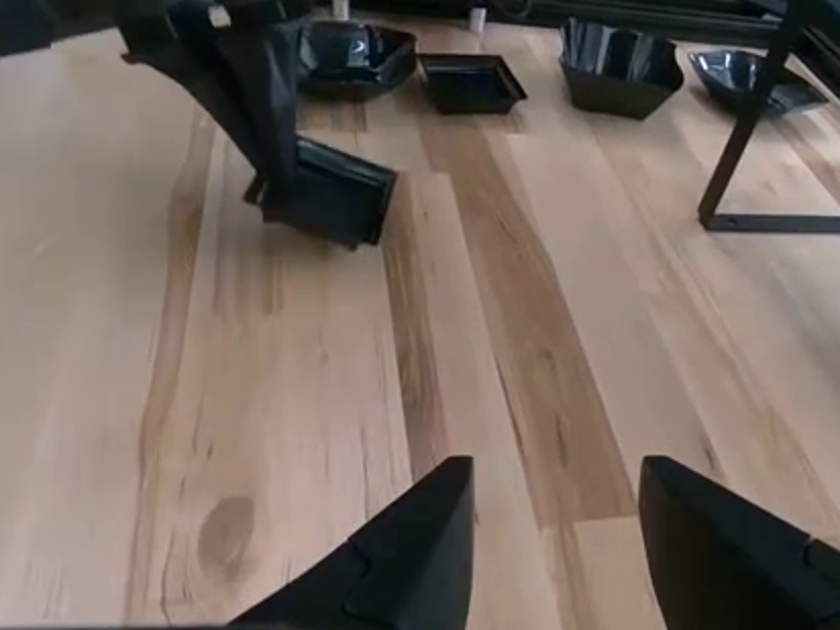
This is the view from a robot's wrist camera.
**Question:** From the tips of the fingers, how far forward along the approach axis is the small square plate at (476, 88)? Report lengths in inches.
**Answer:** 15.1 in

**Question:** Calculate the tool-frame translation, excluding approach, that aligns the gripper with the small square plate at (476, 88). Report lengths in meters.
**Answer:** Left 0.030 m; up 0.074 m

